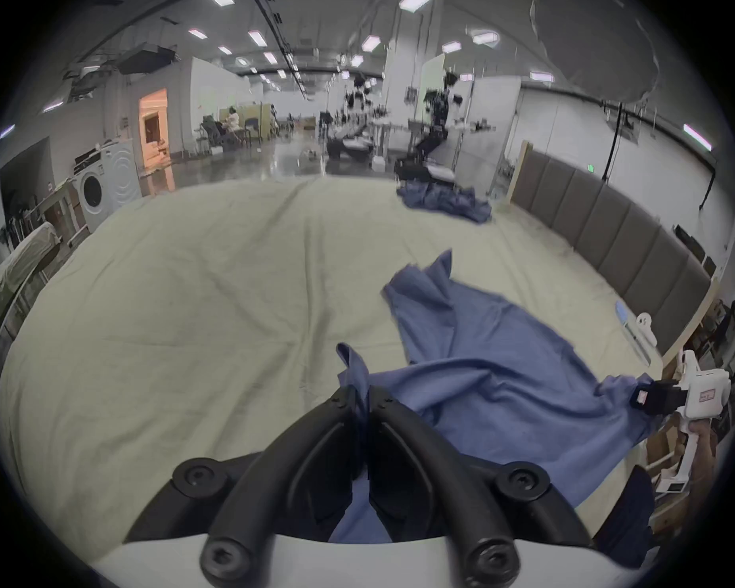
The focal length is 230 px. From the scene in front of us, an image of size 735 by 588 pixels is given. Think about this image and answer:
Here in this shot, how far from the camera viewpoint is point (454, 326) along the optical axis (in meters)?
0.295

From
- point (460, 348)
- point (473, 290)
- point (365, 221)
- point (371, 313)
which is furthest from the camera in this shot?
point (365, 221)

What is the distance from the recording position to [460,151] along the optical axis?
285.7 cm

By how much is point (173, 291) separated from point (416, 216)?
59.1cm

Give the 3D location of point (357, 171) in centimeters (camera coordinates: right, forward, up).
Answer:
(-13.8, 302.7, 182.7)

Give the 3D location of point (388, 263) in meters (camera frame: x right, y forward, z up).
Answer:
(0.038, 0.397, 0.054)

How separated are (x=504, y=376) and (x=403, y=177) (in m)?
2.554

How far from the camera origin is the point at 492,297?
0.354m

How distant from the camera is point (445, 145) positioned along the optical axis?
3.180 metres

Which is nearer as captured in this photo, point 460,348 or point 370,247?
point 460,348

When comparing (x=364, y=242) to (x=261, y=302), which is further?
(x=364, y=242)

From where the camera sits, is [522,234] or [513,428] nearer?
[513,428]

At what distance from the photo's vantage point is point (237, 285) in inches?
11.81

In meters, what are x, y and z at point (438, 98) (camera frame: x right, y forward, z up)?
(0.787, 1.752, 2.115)

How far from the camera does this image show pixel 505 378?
21.8 centimetres

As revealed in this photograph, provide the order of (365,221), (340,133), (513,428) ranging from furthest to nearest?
1. (340,133)
2. (365,221)
3. (513,428)

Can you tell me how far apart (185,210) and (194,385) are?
580 mm

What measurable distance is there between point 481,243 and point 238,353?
0.583 meters

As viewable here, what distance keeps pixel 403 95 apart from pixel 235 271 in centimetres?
631.0

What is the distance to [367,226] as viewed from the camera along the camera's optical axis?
1.641ft

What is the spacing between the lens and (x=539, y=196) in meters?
0.849

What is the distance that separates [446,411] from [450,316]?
149 mm

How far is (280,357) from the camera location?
229 mm
